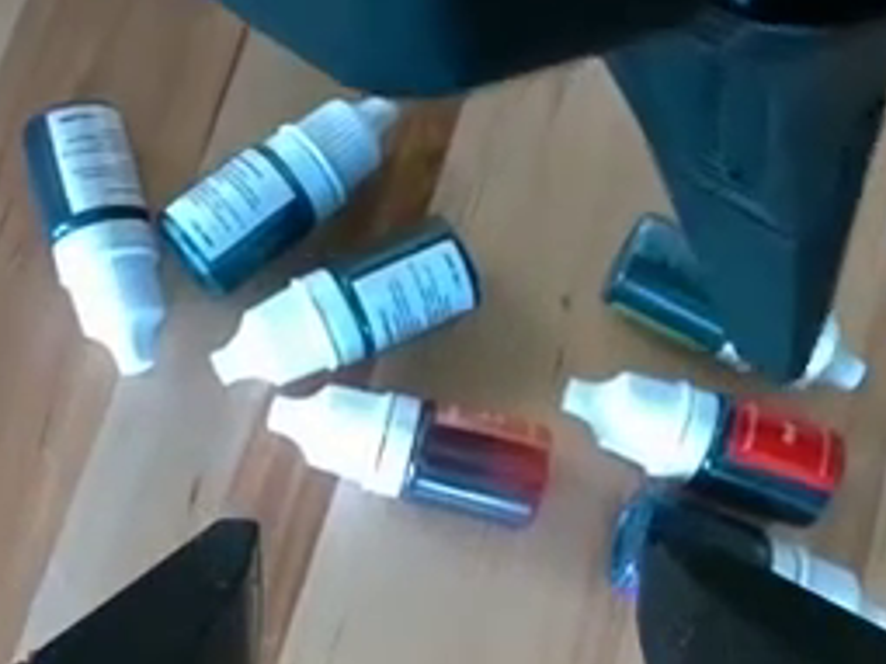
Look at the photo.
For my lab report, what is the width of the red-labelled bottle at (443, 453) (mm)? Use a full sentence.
The red-labelled bottle at (443, 453) has a width of 16 millimeters.
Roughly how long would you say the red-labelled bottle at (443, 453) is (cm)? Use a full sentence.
The longest side of the red-labelled bottle at (443, 453) is approximately 4.9 centimeters.
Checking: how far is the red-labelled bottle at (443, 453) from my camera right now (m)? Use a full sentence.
Looking through the camera, the red-labelled bottle at (443, 453) is about 0.190 meters away.
